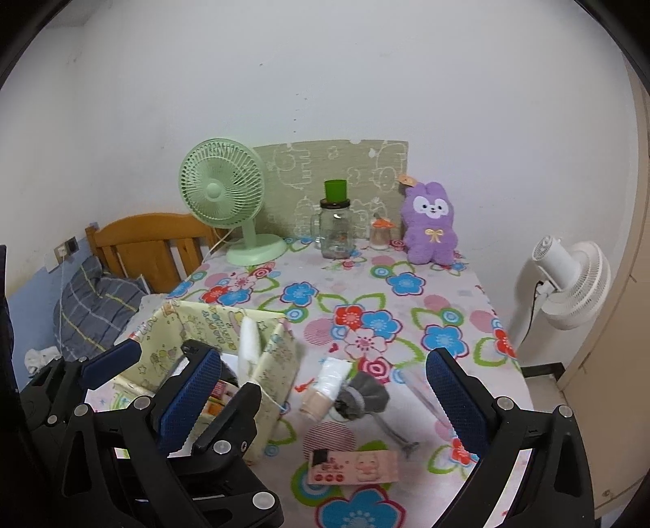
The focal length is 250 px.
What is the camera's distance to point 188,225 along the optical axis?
765mm

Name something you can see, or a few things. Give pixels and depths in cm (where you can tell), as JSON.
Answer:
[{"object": "grey sock", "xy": [363, 396], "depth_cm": 25.6}, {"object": "yellow patterned fabric box", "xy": [280, 358], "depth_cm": 26.6}, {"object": "white floor fan", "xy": [571, 280]}, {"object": "pink card", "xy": [351, 466], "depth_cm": 20.4}, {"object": "purple plush rabbit", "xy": [430, 223], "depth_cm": 54.5}, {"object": "white-and-beige roll", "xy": [327, 387], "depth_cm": 29.2}]

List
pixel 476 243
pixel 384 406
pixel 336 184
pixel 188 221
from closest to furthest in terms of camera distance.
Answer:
pixel 384 406 < pixel 336 184 < pixel 476 243 < pixel 188 221

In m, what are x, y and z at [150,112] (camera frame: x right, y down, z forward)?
(-0.620, -0.596, 0.589)

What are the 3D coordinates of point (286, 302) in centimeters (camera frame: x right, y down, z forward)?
(-7.1, 4.6, 47.9)

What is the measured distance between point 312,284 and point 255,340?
27.4 cm

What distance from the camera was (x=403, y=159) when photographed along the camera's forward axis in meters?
0.590

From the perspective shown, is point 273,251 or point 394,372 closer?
point 394,372

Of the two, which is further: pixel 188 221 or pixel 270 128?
pixel 188 221

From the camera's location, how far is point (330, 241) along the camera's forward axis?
589 millimetres

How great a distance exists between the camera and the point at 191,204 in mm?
521

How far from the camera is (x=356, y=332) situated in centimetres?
39.4

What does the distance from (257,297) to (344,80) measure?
586 millimetres

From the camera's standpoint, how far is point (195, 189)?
48.6 centimetres

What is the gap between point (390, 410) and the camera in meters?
0.269

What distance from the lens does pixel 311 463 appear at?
21.4 centimetres

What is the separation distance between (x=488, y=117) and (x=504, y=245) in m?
0.398

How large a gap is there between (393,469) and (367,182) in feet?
2.112
